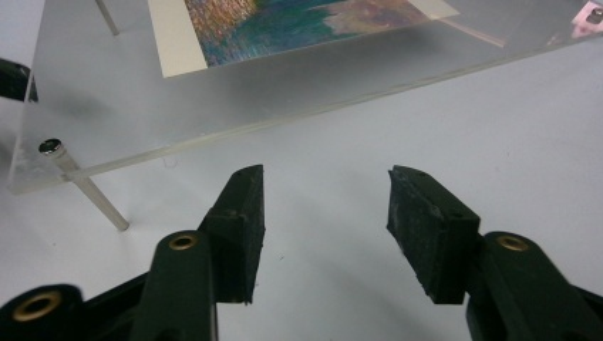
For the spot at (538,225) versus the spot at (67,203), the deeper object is the spot at (67,203).
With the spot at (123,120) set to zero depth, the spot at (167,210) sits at -2 inches.
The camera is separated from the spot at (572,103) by 7 inches.
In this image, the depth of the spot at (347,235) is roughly 6 inches.
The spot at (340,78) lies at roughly 9 inches from the camera.
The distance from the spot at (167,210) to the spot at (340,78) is 6 inches.
